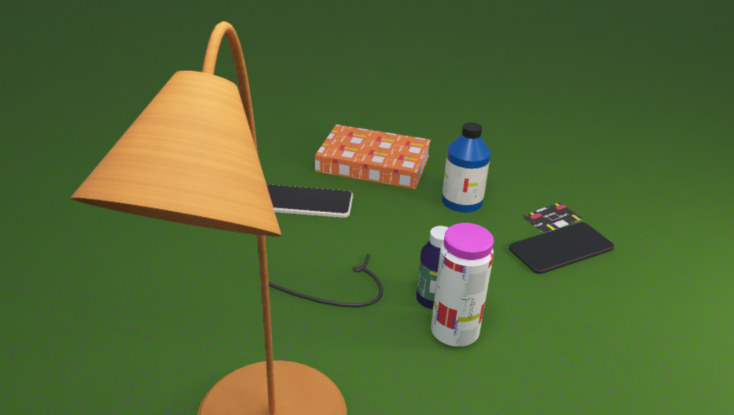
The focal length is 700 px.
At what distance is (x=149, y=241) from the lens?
1.04m

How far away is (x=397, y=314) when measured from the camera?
926mm

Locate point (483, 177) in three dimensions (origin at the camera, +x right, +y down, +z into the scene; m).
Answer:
(0.185, -0.047, 1.111)

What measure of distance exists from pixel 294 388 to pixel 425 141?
23.88 inches

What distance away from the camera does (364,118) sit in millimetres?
1408

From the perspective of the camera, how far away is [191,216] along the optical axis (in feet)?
1.64

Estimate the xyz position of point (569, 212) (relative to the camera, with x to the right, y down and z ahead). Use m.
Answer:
(0.333, 0.008, 1.148)

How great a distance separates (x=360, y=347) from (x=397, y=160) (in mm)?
424

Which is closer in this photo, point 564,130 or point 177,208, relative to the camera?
point 177,208

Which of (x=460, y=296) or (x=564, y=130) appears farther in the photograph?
(x=564, y=130)

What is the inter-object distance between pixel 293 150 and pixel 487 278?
56.4 centimetres

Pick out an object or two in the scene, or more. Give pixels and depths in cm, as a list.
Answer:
- phone (311, 201): 113.0 cm
- book (373, 156): 121.3 cm
- card (551, 218): 113.1 cm

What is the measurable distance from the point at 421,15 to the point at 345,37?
285 millimetres

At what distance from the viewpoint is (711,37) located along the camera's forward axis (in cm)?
190.6

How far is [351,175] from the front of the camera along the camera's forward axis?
3.970 feet

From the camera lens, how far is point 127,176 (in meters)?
0.39

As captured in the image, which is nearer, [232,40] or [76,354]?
[232,40]

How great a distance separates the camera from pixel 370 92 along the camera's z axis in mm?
1514
